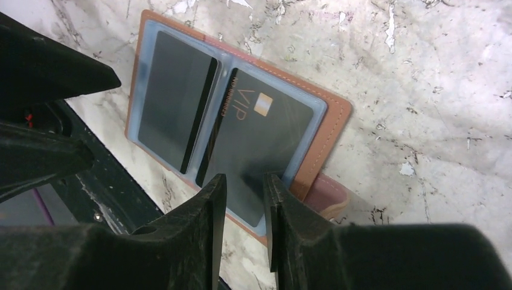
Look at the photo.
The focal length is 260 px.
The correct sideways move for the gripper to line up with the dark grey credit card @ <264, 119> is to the right.
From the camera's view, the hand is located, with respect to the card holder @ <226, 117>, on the right.
